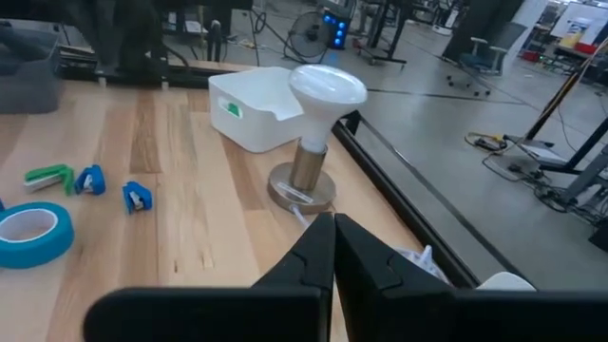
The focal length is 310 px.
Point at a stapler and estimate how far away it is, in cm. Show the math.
Position in the image: (89, 183)
Edges: (76, 180), (104, 180)
Apparent size = 104 - 76 = 28 px
Actual size ≈ 3.1 cm
Depth = focal length × actual size / apparent size = 310 × 3.1 / 28 = 34.3 cm
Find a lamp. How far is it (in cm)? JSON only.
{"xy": [330, 91], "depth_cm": 33.4}
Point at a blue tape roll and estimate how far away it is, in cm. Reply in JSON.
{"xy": [36, 229], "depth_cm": 29.4}
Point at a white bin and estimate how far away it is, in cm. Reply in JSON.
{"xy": [262, 91], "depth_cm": 60.6}
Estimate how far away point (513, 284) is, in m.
0.29
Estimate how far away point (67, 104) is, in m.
0.50
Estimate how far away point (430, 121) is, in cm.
330.5
